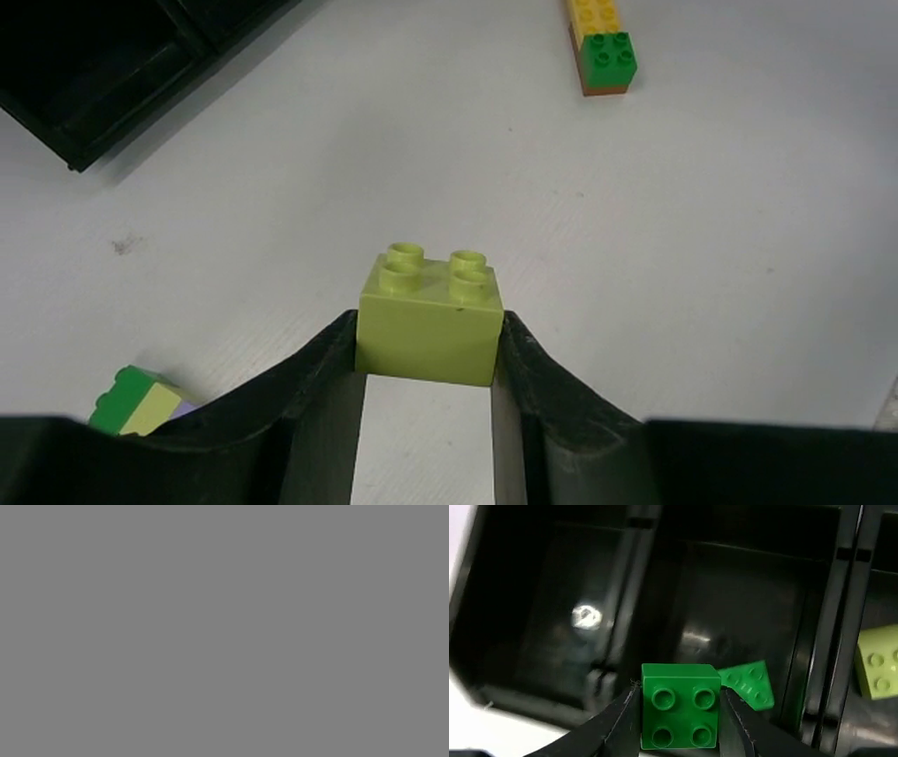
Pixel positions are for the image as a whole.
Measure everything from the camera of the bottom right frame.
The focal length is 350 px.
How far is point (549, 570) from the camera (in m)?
0.299
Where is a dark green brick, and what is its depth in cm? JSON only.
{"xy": [679, 705], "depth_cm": 13.8}
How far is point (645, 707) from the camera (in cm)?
13.7
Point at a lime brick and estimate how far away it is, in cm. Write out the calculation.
Location: (887, 662)
Edge pixels: (879, 628), (892, 697)
Size in pixels = sqrt((892 - 879)^2 + (697 - 628)^2) = 70 px
Real size ≈ 4.6 cm
Depth = focal length * real size / size in pixels = 350 * 4.6 / 70 = 23.0 cm
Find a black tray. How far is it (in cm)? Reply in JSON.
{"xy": [647, 567], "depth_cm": 20.5}
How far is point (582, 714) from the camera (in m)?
0.238
